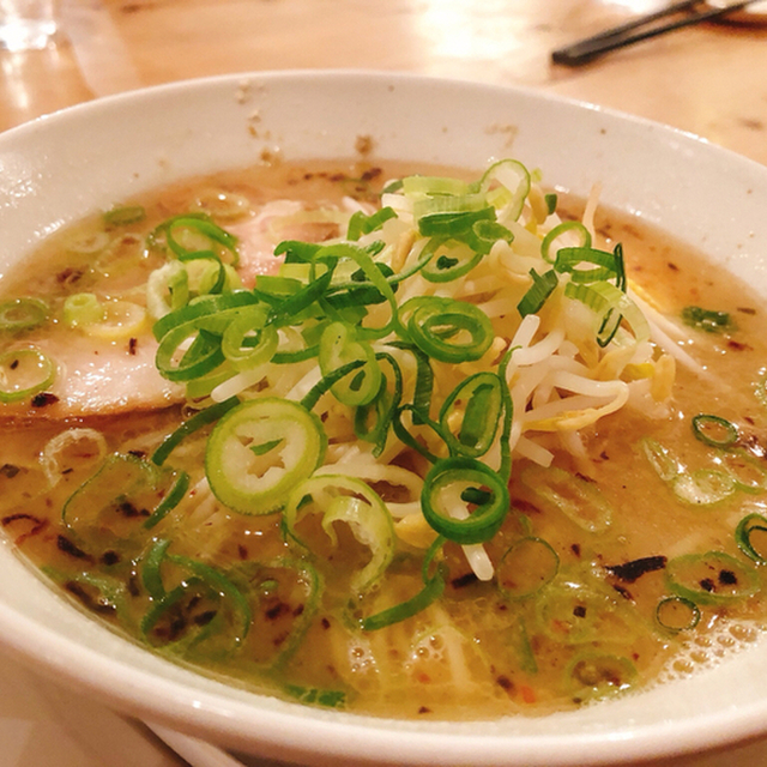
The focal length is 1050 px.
**Question:** The green onion ring at 479,515 from the sliced green onion at 264,467, distance?
[A] 37 millimetres
[B] 61 millimetres
**Answer:** A

**Question:** What's the extra depth of the surface at 7,281 beyond the green onion ring at 479,515?
[A] 55 millimetres
[B] 93 millimetres
**Answer:** A

**Question:** depth of the sliced green onion at 264,467
[A] 174 millimetres
[B] 253 millimetres
[C] 532 millimetres
[D] 367 millimetres
**Answer:** A

**Question:** How far is the surface at 261,628 from me, looking through this camera?
[A] 249 millimetres
[B] 105 millimetres
[C] 162 millimetres
**Answer:** C

**Question:** Next, the distance between the surface at 261,628 and the surface at 265,561.
**Answer:** 12 millimetres

**Question:** Is the surface at 265,561 less than 300 millimetres from the camera?
[A] No
[B] Yes
**Answer:** B

**Question:** distance the surface at 144,529 and the surface at 7,281
[A] 74 millimetres
[B] 115 millimetres
**Answer:** A

**Question:** Can you tell how far the surface at 144,529 is from the camera?
[A] 173 millimetres
[B] 445 millimetres
[C] 277 millimetres
**Answer:** A

